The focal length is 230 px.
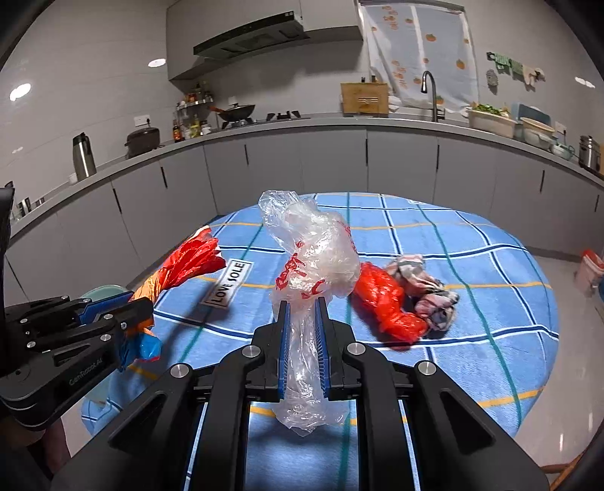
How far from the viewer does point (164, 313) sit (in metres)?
0.24

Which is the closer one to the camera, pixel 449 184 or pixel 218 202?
pixel 449 184

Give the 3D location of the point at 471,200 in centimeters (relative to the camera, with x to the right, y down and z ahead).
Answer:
(105.7, -28.8, 112.2)

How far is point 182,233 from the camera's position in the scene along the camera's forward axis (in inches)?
62.53

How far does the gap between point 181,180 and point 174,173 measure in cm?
9.1

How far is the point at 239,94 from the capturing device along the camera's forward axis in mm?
1811

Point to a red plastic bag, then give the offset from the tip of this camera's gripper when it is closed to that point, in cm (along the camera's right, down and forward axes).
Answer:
(385, 302), offset (7.7, 1.3, 6.7)

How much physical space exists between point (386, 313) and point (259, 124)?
58.56 inches

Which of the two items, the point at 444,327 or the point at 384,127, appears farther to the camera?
the point at 384,127

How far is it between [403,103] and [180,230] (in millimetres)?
1957

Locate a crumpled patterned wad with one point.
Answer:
[427, 287]

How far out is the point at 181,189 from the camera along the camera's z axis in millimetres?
1502

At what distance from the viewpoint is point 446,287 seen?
0.791 ft

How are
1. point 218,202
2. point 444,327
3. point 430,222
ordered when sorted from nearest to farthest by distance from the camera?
point 444,327 → point 430,222 → point 218,202

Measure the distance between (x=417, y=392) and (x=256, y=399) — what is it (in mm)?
53

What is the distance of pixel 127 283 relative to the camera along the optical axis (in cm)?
116.1

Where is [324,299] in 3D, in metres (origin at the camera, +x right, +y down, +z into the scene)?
(0.013, 0.026, 0.114)

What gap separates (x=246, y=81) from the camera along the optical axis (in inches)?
67.70

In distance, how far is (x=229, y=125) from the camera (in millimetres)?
1704
